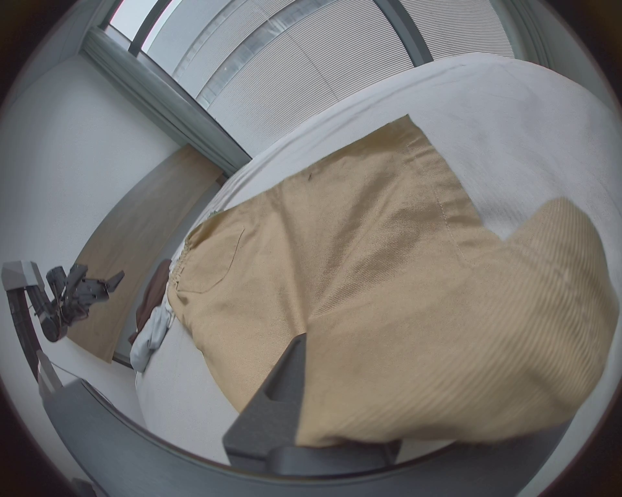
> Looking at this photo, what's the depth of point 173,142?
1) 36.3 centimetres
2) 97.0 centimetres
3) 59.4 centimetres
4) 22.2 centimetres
2
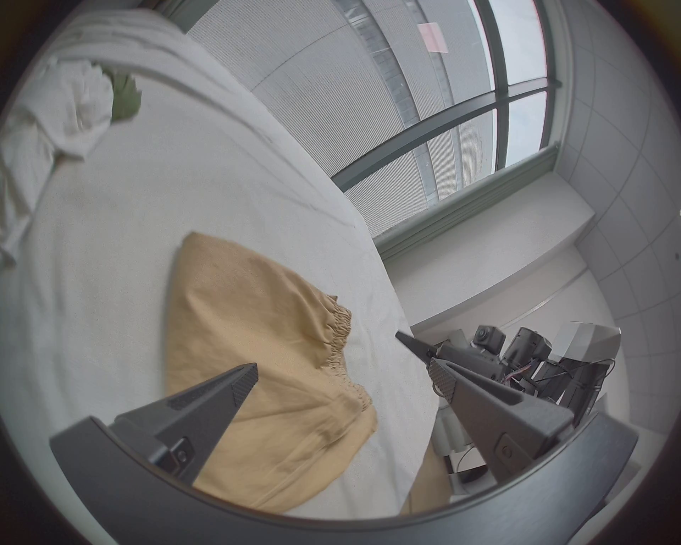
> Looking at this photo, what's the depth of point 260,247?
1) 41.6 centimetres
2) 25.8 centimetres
2
